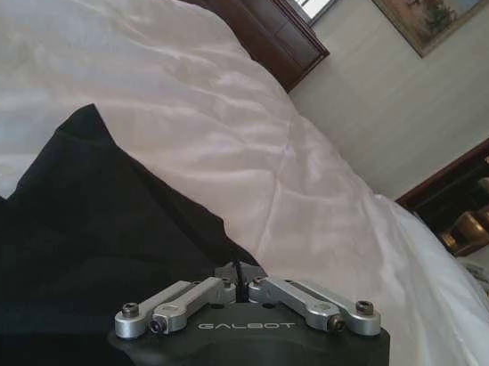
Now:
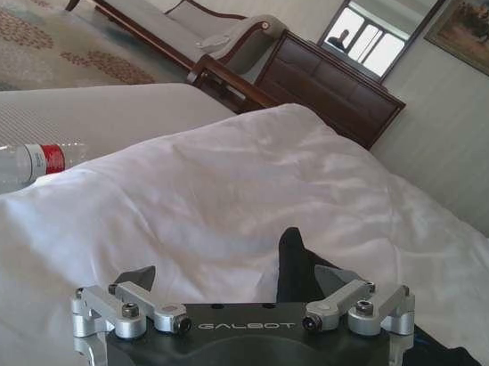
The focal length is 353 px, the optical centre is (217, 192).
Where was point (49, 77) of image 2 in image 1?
out of view
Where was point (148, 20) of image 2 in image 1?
out of view
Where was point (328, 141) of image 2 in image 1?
[235, 57]
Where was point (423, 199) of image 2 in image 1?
[325, 144]
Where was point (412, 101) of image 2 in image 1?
[337, 52]
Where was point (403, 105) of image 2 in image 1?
[327, 53]
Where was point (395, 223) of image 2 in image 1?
[287, 158]
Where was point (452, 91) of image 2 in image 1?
[373, 50]
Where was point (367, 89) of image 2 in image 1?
[295, 28]
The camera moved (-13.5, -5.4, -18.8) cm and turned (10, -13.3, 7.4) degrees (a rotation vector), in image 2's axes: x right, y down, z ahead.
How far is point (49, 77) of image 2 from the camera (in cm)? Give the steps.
In image 1: out of view, so can't triangulate
Estimated depth ~ 200.7 cm
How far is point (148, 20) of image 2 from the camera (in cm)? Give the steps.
In image 1: out of view, so can't triangulate
Estimated depth ~ 304.6 cm
